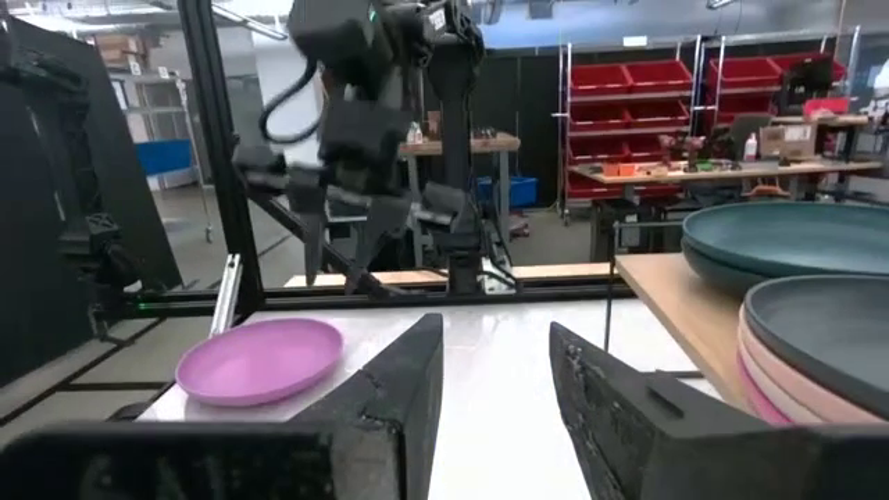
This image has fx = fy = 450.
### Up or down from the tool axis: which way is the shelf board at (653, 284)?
down

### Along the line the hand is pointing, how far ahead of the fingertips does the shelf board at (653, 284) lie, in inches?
10.0

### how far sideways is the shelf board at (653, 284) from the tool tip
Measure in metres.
right 0.167

